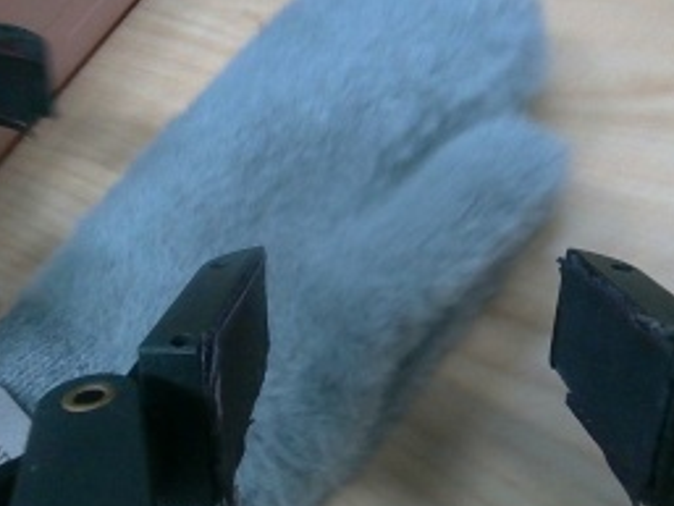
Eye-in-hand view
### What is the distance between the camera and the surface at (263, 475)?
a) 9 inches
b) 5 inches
b)

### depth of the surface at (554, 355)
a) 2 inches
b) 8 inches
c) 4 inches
c)

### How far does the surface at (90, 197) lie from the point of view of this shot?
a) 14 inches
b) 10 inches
b)

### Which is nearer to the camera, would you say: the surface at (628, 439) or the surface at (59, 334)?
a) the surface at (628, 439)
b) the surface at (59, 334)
a)

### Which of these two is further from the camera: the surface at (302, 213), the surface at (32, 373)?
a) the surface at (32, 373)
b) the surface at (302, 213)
b)

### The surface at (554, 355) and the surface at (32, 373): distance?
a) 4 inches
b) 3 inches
a)

